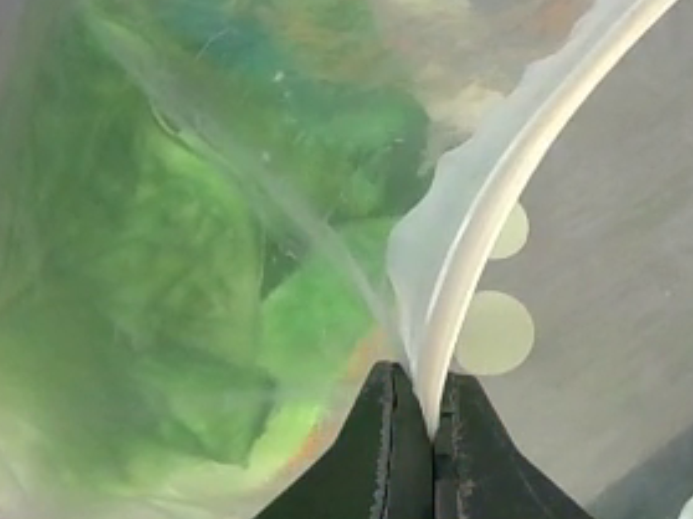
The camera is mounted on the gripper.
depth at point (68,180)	0.323 meters
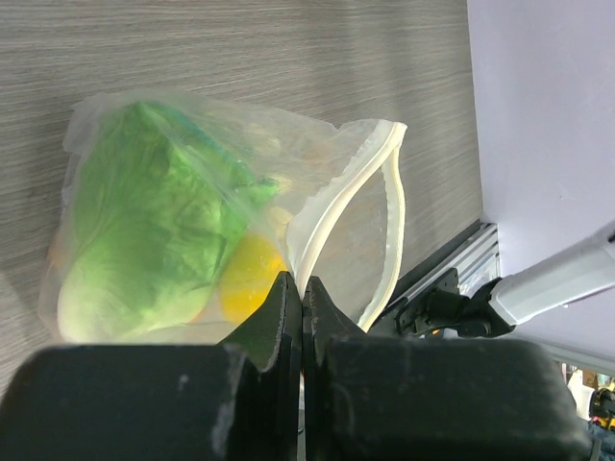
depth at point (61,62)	0.287 meters
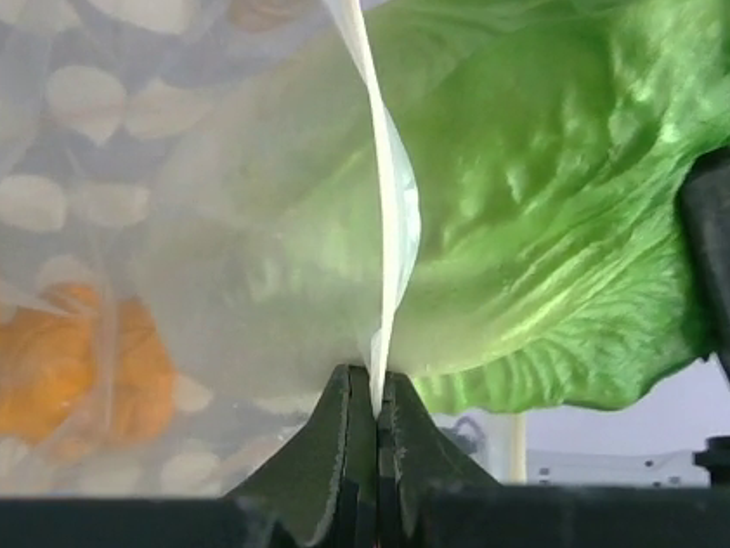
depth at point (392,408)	0.111 meters
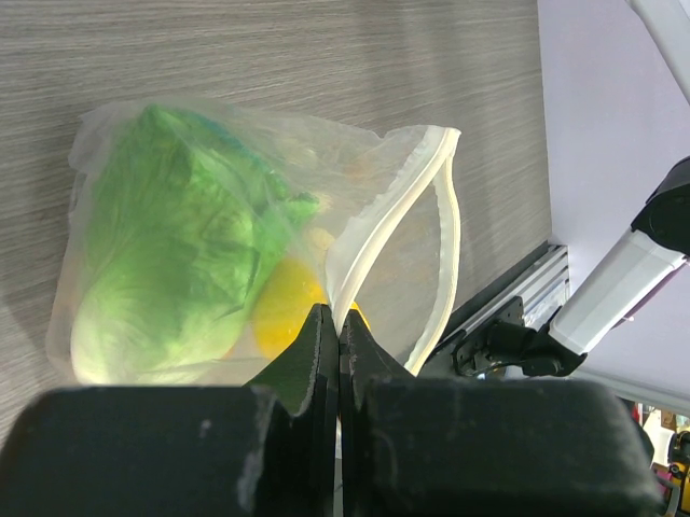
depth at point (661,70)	0.629 meters
